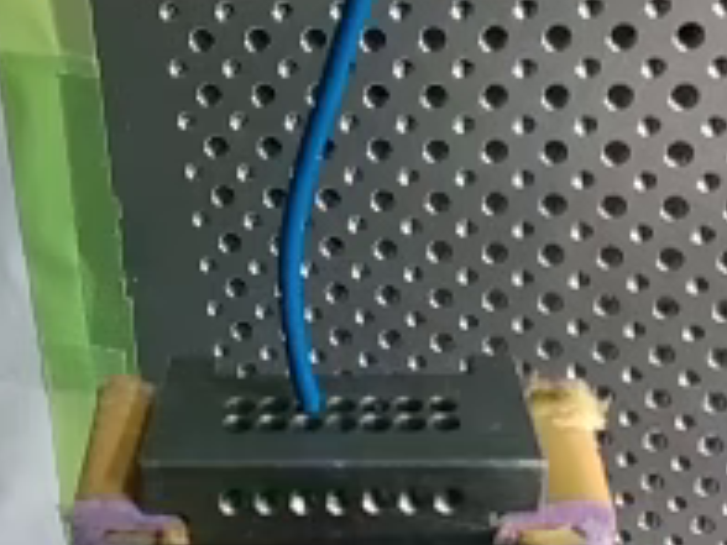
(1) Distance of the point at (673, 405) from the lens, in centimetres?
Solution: The camera is 42.1 centimetres from the point at (673, 405).
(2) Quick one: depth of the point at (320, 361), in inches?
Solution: 17.4 inches or so.
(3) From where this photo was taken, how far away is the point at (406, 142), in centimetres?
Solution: About 38.6 centimetres from the camera.
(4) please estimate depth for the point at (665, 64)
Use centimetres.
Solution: Around 35.7 centimetres.
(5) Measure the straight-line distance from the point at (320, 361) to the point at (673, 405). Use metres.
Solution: It's about 0.135 metres.
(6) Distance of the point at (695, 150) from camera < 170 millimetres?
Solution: no
